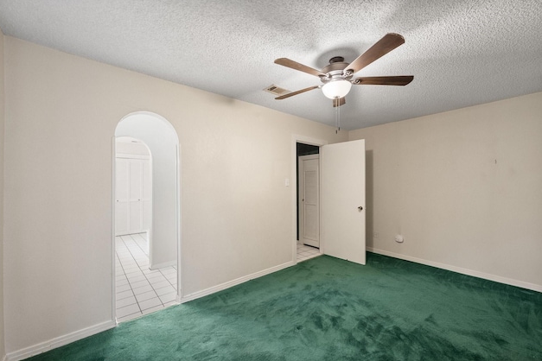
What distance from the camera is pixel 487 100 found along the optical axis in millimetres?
3058

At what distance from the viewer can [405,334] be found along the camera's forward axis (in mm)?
1974

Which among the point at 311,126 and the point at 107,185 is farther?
the point at 311,126

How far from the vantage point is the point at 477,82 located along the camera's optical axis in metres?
2.49

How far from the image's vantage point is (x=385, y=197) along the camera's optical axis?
13.7ft

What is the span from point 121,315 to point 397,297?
9.60 ft

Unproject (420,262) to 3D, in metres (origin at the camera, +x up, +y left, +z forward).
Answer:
(-1.31, -2.40, 3.74)

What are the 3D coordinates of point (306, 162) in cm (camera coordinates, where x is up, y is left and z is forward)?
(37, -73, 483)

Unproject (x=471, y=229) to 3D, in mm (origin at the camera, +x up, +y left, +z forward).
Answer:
(-685, -2812, 3275)

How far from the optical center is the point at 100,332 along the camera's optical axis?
1.98 meters

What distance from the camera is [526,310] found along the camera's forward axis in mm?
2355

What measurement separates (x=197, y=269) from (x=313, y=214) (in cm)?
270

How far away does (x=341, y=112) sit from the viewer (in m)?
3.55

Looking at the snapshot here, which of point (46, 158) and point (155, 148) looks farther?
point (155, 148)

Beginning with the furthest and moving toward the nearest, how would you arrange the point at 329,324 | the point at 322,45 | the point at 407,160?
the point at 407,160, the point at 329,324, the point at 322,45

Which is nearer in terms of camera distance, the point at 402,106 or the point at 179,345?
the point at 179,345

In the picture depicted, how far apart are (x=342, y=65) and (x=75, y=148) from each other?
2283 mm

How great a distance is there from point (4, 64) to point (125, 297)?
7.89ft

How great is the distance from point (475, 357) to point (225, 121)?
124 inches

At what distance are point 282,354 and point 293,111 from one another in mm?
2956

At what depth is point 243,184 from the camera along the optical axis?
307cm

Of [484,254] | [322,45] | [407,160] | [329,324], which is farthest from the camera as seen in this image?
[407,160]

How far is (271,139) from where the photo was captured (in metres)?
3.41
